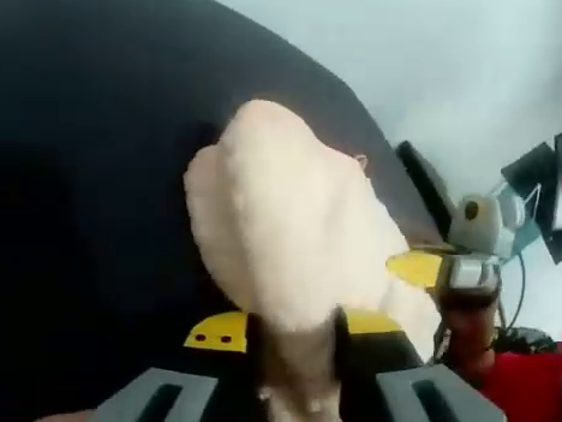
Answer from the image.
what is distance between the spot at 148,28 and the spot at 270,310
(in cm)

24.6 cm

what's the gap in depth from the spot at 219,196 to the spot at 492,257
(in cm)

6.8 cm

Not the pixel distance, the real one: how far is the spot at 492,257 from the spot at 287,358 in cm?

23.3 cm

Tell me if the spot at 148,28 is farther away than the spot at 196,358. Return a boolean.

true

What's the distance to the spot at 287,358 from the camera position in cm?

10.1 cm

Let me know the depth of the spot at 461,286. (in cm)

18.2 cm

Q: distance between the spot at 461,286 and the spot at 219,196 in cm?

21.8 cm

